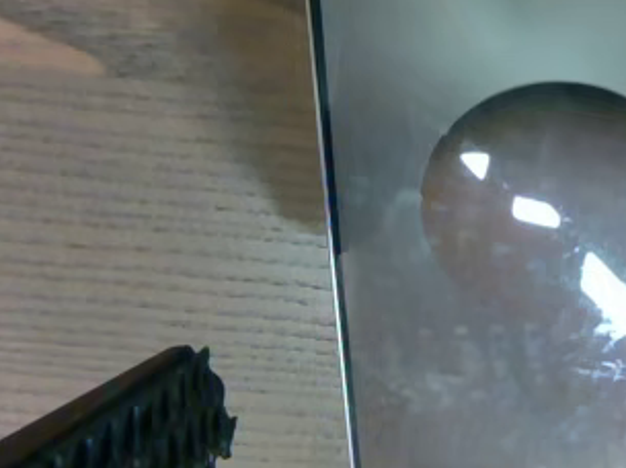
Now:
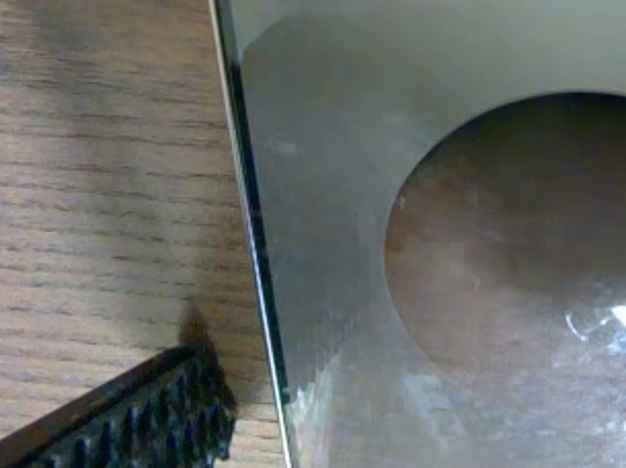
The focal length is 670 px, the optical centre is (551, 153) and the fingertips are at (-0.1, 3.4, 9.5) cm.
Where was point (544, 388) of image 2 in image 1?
[534, 303]
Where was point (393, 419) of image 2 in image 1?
[422, 331]
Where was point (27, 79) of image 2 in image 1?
[168, 75]
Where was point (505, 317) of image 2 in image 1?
[506, 246]
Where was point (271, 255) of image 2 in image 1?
[339, 201]
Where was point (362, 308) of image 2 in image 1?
[401, 240]
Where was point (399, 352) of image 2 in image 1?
[428, 275]
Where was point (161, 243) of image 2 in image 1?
[252, 197]
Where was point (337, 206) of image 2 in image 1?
[387, 166]
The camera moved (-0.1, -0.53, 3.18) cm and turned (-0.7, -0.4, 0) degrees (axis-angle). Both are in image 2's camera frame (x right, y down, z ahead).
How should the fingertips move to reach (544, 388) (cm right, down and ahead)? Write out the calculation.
In image 1: (534, 303)
Lens distortion: small
Without the rotation = (534, 303) rotated by (0.7, 0.4, 0) degrees = (539, 294)
Disparity in y = 294 - 388 = -94 px
Pixels from centre = 294 - 153 = 141 px
Depth = (focal length · move down - pixels from centre · move ahead) / disparity = (670 · (-0.53) - 141 · 3.18) / (-94) = (-355.1 - 448.38) / (-94) = -803.48 / (-94) = 8.5 cm
Right of the camera = (x - centre x) · depth / focal length = (544 - 551) · 8.5 / 670 = -0.1 cm
Down from the camera = (y - centre y) · depth / focal length = (388 - 153) · 8.5 / 670 = 3.0 cm
From the fingertips = (right, down, depth) - fingertips = (-0.1, 3.0, 8.5) - (-0.1, 3.4, 9.5) = (0.0, -0.4, -1.0) cm
Between the fingers? yes
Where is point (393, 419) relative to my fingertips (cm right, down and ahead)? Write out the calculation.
In image 1: (422, 331)
Lens distortion: small
Without the rotation = (422, 331) rotated by (0.7, 0.4, 0) degrees = (427, 322)
Disparity in y = 322 - 419 = -97 px
Pixels from centre = 322 - 153 = 169 px
Depth = (focal length · move down - pixels from centre · move ahead) / disparity = (670 · (-0.53) - 169 · 3.18) / (-97) = (-355.1 - 537.42) / (-97) = -892.52 / (-97) = 9.2 cm
Right of the camera = (x - centre x) · depth / focal length = (393 - 551) · 9.2 / 670 = -2.2 cm
Down from the camera = (y - centre y) · depth / focal length = (419 - 153) · 9.2 / 670 = 3.7 cm
From the fingertips = (right, down, depth) - fingertips = (-2.2, 3.7, 9.2) - (-0.1, 3.4, 9.5) = (-2.1, 0.3, -0.3) cm
Between the fingers? maybe
